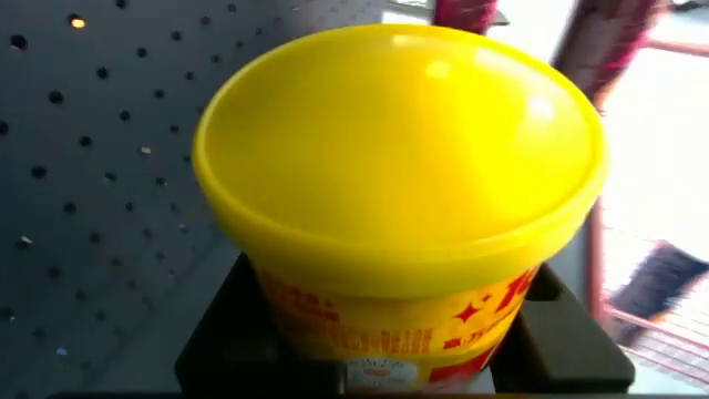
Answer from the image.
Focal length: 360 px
Looking at point x=602, y=58 and point x=155, y=359, what sits nearer the lens is point x=155, y=359.
Looking at point x=33, y=318 and point x=246, y=30, what sits nearer the lens is point x=33, y=318.
The estimated distance from point x=155, y=359 to point x=246, y=30 is 25 centimetres.
The vector from point x=602, y=58 to point x=147, y=29 has a length of 33 centimetres.
Point x=33, y=318 and point x=42, y=364 are 3 centimetres apart.
From the lens, point x=147, y=29 is about 21 centimetres away.
Along the camera's viewing axis, point x=42, y=364 is 20 centimetres out.
